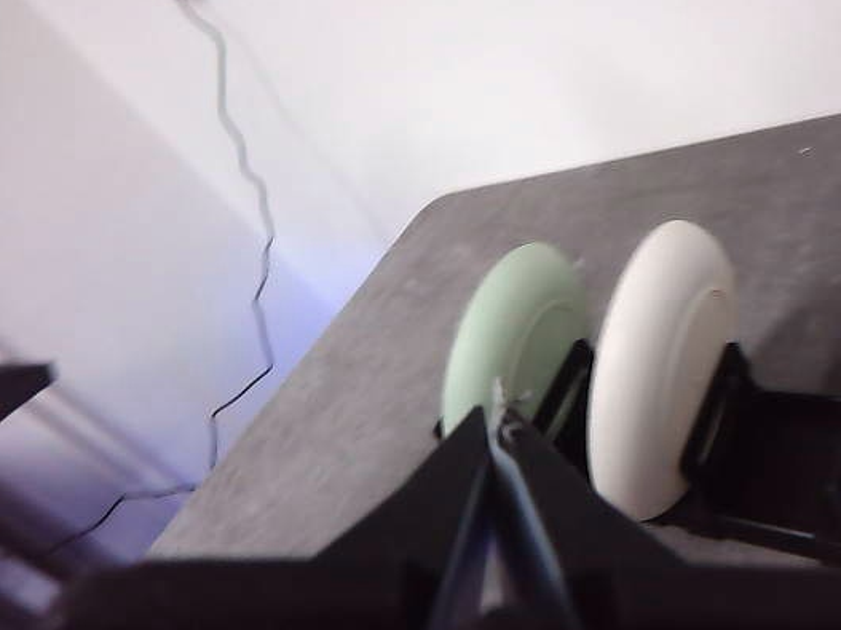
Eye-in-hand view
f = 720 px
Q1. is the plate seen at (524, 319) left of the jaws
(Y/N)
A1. N

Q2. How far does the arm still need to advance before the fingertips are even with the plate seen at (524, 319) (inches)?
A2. 14.0

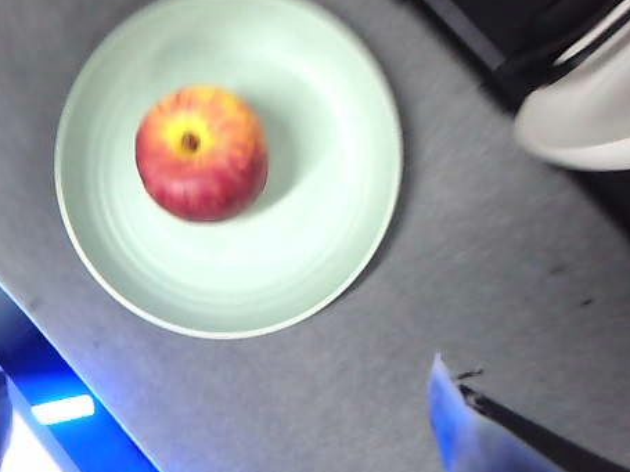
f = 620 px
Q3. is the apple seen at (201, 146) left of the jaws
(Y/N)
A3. Y

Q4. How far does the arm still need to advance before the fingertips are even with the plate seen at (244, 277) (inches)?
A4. 9.2

